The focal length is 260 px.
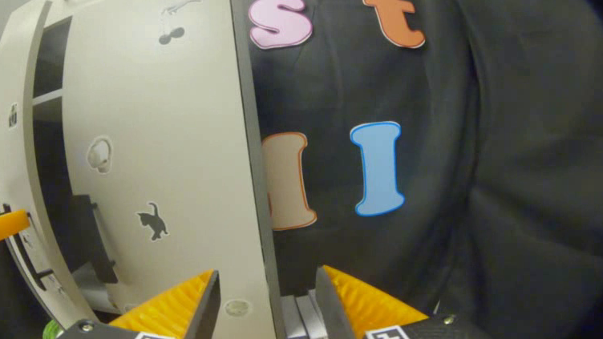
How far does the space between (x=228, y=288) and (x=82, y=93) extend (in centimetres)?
38.2

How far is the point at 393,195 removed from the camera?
2.377 feet

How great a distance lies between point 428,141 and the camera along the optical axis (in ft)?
2.278

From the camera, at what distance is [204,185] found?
30.0 centimetres

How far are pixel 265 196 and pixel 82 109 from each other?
11.50 inches

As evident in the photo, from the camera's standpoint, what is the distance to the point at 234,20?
0.285 m

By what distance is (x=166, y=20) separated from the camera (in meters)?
0.261

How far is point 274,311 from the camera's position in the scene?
0.343 m

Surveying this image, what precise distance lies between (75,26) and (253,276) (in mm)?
526

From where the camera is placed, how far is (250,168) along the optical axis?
314mm

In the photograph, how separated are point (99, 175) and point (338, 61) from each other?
0.665m

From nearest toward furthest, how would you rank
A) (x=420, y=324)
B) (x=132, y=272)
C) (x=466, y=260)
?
(x=420, y=324) → (x=132, y=272) → (x=466, y=260)

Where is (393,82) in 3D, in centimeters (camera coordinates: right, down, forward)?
(27.2, -27.7, 67.4)

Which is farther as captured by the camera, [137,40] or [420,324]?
[137,40]

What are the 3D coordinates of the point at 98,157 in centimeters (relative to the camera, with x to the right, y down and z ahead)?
(-26.5, -1.7, 26.2)

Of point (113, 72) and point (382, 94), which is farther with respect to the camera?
point (382, 94)

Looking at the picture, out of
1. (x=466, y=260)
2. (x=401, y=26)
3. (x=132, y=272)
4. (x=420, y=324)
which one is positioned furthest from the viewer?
(x=466, y=260)

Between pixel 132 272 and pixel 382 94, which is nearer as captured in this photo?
pixel 132 272

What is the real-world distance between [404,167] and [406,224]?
0.209 m

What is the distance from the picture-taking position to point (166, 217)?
0.293 metres

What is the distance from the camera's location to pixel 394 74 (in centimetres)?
67.2

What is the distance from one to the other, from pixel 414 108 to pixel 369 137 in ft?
0.576

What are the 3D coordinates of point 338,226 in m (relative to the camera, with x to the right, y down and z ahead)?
(0.115, 0.192, 0.752)
